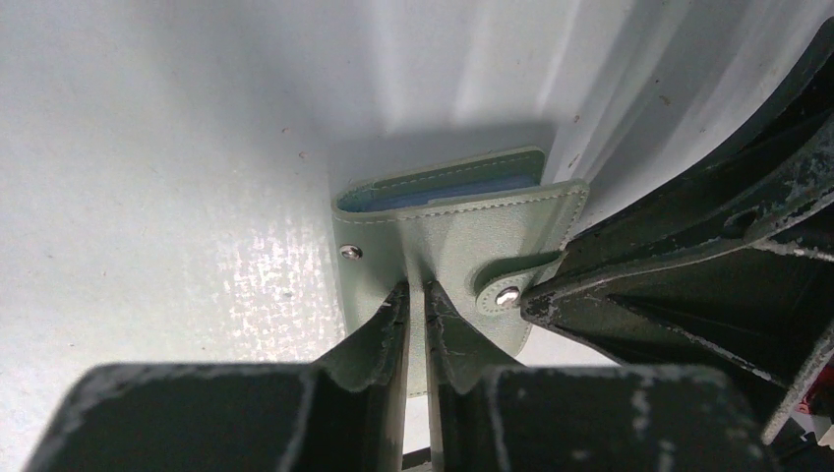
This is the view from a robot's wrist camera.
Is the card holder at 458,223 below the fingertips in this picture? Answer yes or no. No.
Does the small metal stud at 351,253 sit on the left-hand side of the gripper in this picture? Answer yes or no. Yes.
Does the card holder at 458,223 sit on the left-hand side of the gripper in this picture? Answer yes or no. No.
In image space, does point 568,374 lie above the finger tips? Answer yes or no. No.
